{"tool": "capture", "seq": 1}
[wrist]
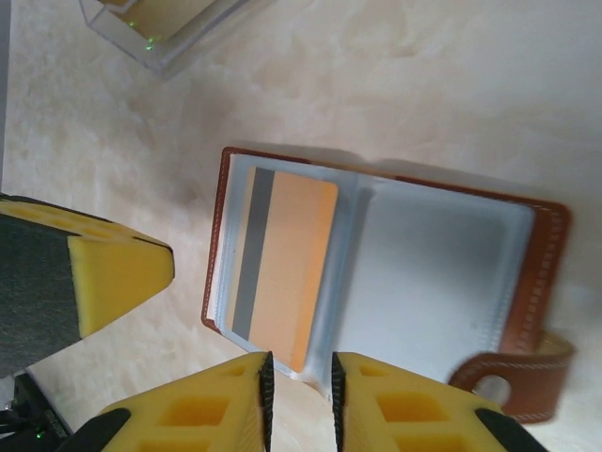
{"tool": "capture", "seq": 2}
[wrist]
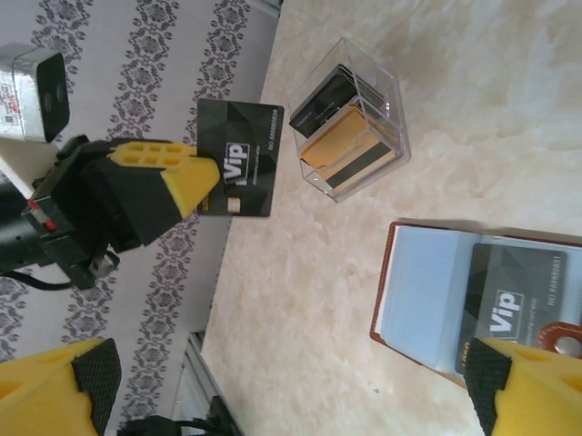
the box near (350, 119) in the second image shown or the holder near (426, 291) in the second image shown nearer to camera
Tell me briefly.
The holder.
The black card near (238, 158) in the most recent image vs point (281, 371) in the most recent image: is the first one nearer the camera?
yes
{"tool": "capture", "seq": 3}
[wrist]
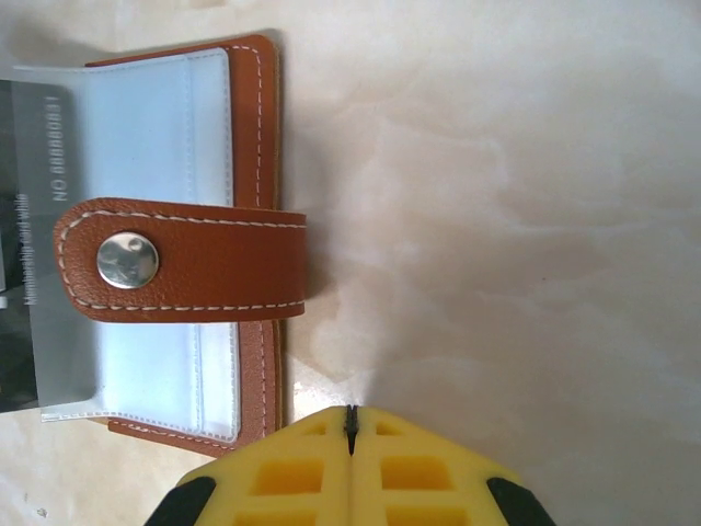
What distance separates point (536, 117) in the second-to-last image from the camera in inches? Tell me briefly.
It's 9.0 inches away.
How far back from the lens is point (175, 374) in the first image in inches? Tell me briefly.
Estimated at 9.6 inches.
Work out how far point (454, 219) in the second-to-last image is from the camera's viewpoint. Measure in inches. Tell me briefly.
I'd say 10.5 inches.
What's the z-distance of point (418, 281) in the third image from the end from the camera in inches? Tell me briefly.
I'd say 5.3 inches.
